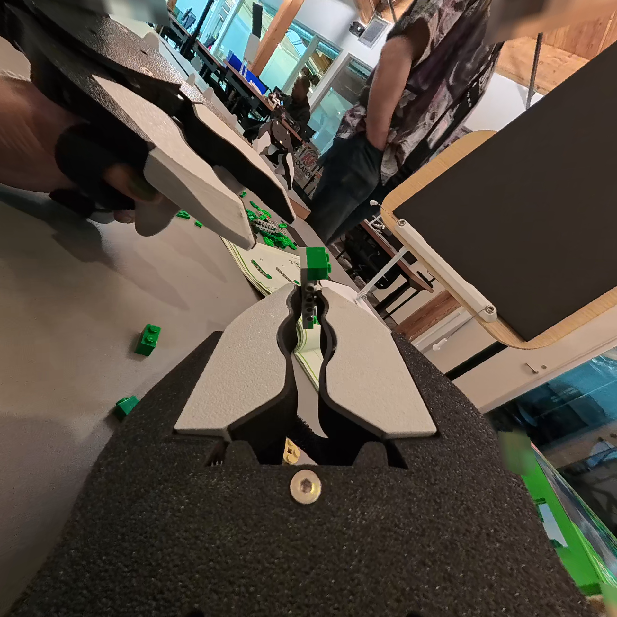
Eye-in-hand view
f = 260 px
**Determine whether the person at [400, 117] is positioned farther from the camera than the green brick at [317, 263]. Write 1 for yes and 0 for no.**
1

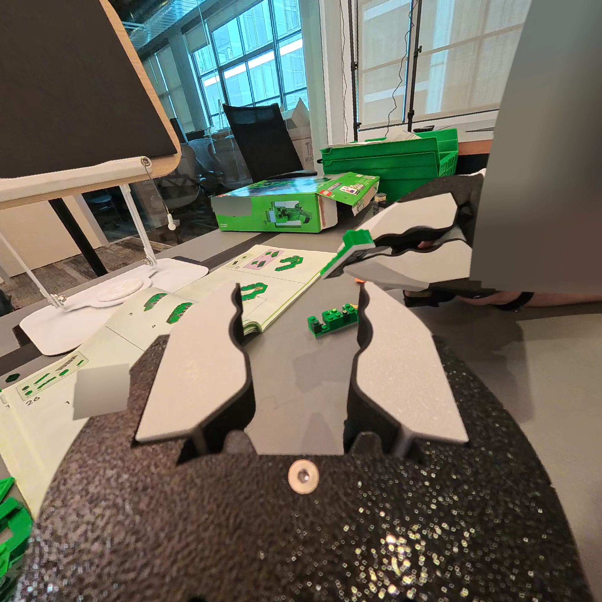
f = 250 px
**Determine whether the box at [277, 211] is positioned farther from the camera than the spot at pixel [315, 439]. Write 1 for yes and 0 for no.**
1

